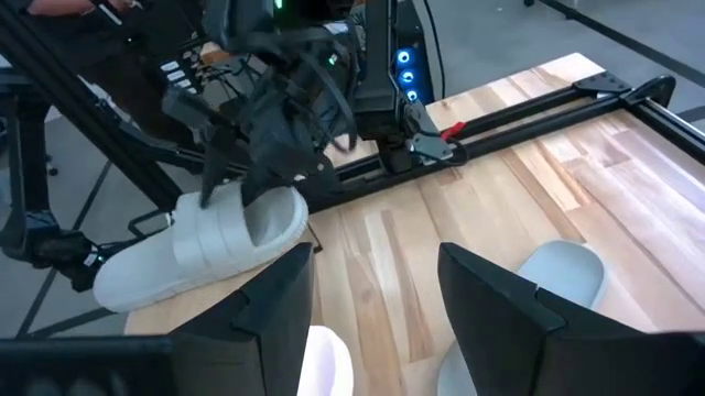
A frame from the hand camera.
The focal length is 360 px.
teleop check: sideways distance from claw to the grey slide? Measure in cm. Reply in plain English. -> Close to 23.3cm to the right.
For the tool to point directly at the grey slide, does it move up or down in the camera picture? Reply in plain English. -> Shift down.
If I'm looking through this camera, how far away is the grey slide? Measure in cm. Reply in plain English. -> 40.4cm from the camera.
